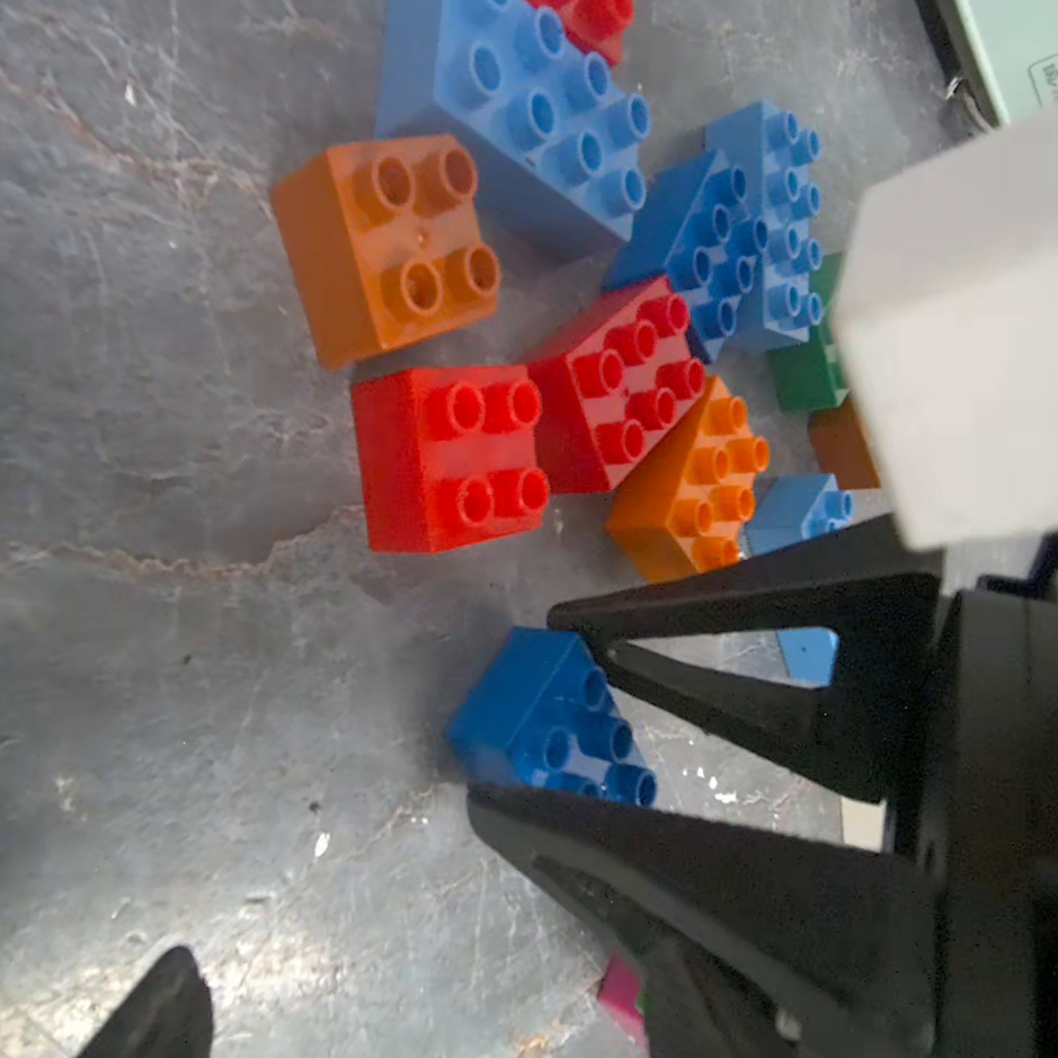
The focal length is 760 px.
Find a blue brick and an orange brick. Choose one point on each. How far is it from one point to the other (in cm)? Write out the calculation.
Blue brick: pixel (487, 79), depth ~ 14.5 cm
Orange brick: pixel (375, 211), depth ~ 12.5 cm
Difference in the image plane ~ 3.8 cm
Depth difference = 14.5 - 12.5 = 2.0 cm
Total distance = sqrt(difference in the image plane**2 + depth difference**2) = sqrt(3.8**2 + 2.0**2) = 4.3 cm
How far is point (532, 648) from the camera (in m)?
0.169
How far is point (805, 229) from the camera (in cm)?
24.2
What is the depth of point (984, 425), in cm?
6.5
